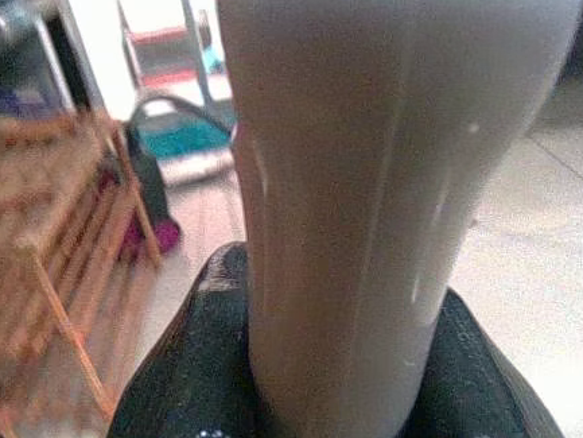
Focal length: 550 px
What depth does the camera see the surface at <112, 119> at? Maybe 116cm.
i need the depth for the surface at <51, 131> It's roughly 108cm from the lens.
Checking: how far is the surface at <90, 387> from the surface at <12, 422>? Approximately 19cm.
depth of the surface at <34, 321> 87cm or so.
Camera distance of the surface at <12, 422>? Its depth is about 93cm.
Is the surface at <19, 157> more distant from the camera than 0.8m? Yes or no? Yes
